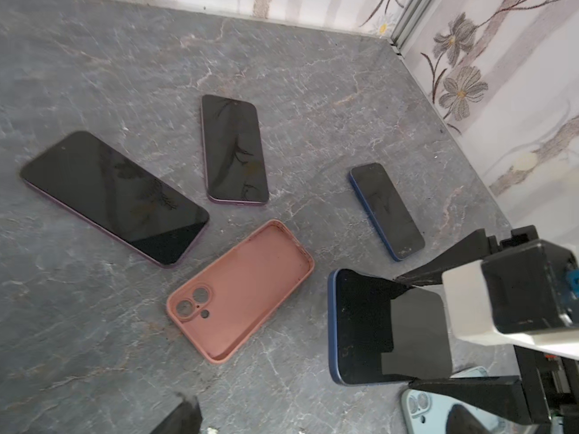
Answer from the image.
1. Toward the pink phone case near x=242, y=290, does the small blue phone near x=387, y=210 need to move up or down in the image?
down
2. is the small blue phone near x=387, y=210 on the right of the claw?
yep
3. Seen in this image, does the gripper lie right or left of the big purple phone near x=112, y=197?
right
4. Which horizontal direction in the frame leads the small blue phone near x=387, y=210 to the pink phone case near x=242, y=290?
left
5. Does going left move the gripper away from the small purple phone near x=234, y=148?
nope
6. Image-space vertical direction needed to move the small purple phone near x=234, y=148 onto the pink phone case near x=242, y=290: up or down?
down
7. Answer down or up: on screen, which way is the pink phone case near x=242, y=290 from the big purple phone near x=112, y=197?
down
